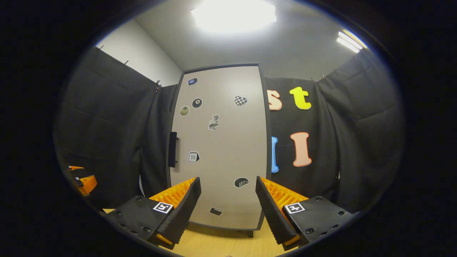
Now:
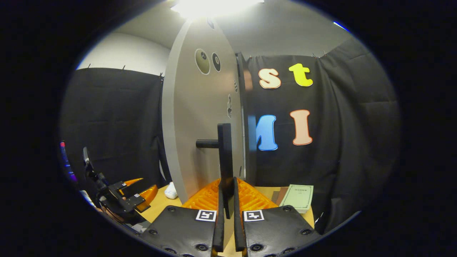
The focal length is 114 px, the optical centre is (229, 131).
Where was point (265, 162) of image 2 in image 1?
hidden
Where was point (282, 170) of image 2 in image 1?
hidden
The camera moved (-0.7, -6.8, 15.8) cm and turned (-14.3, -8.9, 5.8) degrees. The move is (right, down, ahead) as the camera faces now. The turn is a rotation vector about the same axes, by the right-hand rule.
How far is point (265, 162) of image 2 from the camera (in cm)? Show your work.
Same point in image 1: hidden, so can't triangulate
Depth ≈ 83.4 cm
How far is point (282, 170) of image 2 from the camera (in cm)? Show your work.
Same point in image 1: hidden, so can't triangulate
Depth ≈ 78.3 cm
